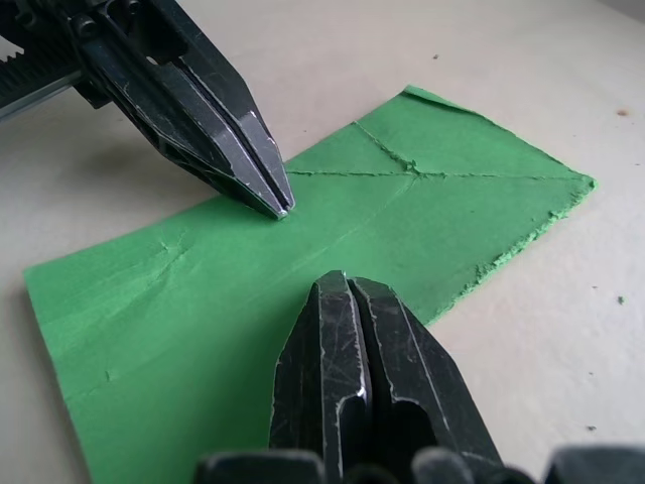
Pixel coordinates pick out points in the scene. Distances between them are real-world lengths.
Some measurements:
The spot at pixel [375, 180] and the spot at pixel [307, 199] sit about 2.3 cm from each other.
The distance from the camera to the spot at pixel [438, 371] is 6.4 cm.
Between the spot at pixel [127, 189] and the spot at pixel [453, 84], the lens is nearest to the spot at pixel [127, 189].
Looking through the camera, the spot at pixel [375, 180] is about 12.8 cm away.
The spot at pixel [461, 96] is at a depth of 15.2 cm.
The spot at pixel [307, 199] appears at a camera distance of 12.6 cm.
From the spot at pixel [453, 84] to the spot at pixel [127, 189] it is 13.0 cm.
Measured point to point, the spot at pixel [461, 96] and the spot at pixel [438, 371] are 12.2 cm apart.
